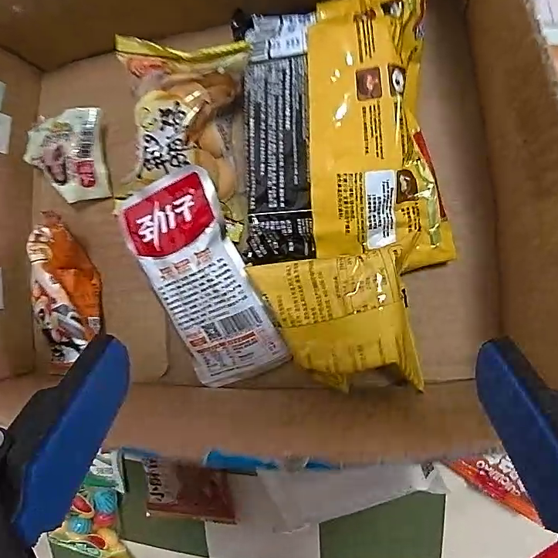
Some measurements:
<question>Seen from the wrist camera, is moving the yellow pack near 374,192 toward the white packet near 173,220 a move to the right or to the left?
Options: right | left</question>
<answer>left</answer>
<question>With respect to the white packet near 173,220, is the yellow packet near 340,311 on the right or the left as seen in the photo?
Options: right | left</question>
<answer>right</answer>
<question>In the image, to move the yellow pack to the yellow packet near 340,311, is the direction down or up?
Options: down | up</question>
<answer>down</answer>
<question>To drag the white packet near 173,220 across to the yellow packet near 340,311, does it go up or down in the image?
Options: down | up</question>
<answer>down</answer>
